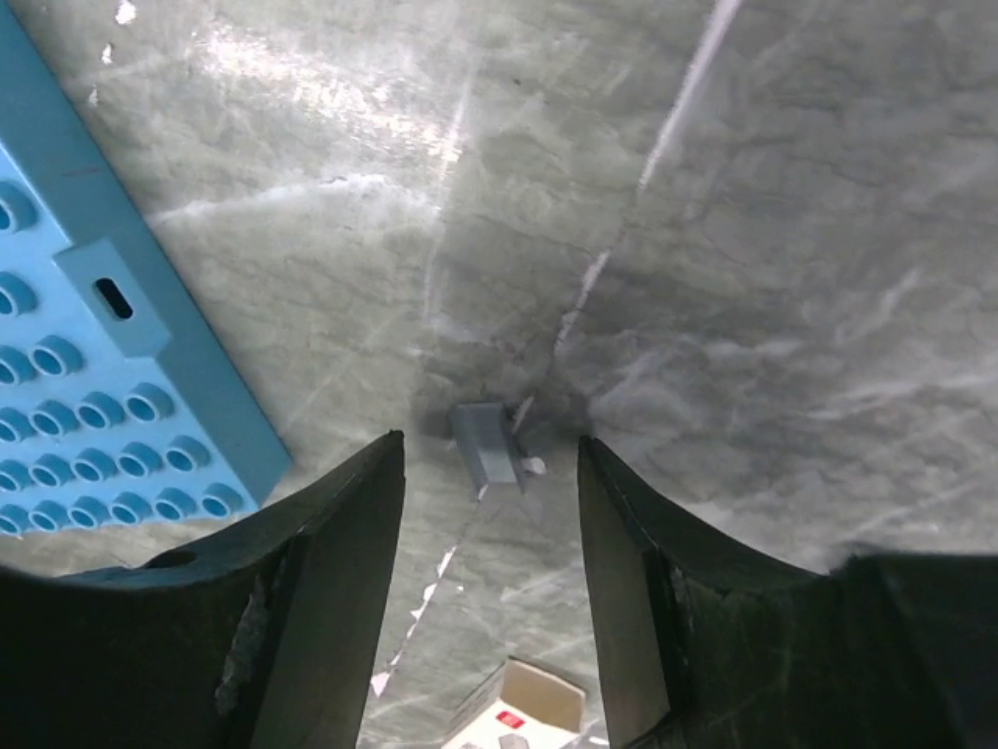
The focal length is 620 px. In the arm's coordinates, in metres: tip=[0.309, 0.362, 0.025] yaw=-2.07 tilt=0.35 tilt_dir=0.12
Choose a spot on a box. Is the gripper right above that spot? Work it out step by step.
Box: at (524, 709)
Spot straight below the gripper: (493, 433)
Error right in the picture ≈ 0.011 m
Error up in the picture ≈ -0.104 m
Picture right, in the arm's axes = (cos(yaw), sin(yaw)) = (cos(-2.07), sin(-2.07)) = (-0.479, -0.878)
Picture up, in the arm's axes = (-sin(yaw), cos(yaw)) = (0.878, -0.479)
Move = error right · picture right + error up · picture up = 0.011 · (-0.479, -0.878) + (-0.104) · (0.878, -0.479) = (-0.097, 0.040) m
New position = tip + move = (0.309, 0.362) + (-0.097, 0.040) = (0.212, 0.402) m
Distance to move = √((-0.097)² + 0.040²) = 0.105 m
Lined up (within 0.02 m)? 0.105 ≥ 0.02, so no
